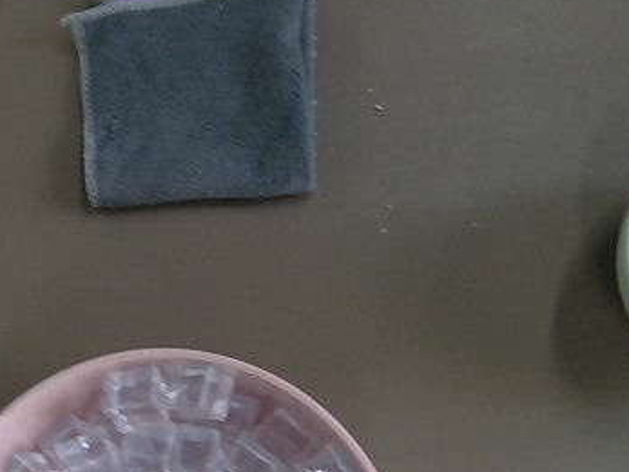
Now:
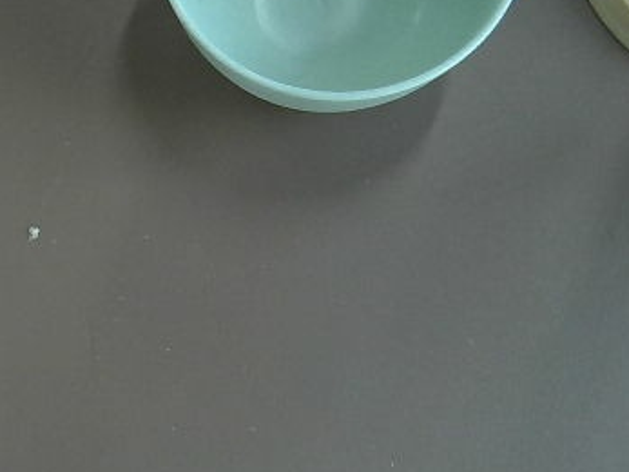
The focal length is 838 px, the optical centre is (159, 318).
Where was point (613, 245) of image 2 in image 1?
out of view
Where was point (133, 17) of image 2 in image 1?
[555, 317]
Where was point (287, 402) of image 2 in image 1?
out of view
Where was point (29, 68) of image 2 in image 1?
[474, 371]
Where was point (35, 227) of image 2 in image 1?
out of view
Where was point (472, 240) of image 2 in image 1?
out of view
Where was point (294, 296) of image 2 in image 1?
out of view
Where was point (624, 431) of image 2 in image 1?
out of view
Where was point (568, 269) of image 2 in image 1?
out of view
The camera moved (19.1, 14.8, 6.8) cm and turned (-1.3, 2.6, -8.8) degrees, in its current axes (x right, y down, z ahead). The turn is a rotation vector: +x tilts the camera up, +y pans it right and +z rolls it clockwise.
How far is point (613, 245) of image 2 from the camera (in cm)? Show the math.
Match in image 1: out of view, so can't triangulate
Depth ≈ 33.7 cm
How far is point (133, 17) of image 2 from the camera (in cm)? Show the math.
Match in image 1: (555, 317)
Lens distortion: small
Without the rotation = (555, 317) rotated by (1.3, -2.6, 8.8) degrees = (506, 355)
Disparity in x = 506 − 133 = 373 px
Pixels from centre = 506 − 159 = 347 px
Depth = (focal length × move right − pixels from centre × move ahead) ÷ disparity = (838 × 19.1 − 347 × 6.8) ÷ 373 = (16005.8 − 2359.6) ÷ 373 = 13646.2 ÷ 373 = 36.6 cm
